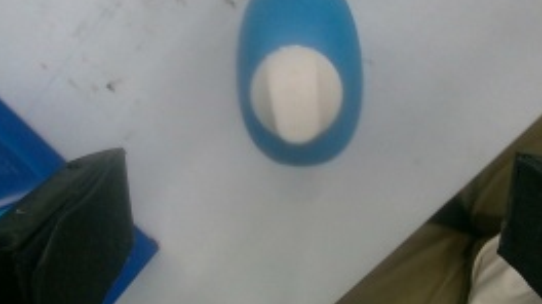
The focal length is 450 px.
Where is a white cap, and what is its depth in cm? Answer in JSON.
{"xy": [296, 87], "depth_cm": 15.1}
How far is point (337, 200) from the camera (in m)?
0.361
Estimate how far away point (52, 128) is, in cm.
37.0
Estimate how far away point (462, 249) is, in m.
0.524
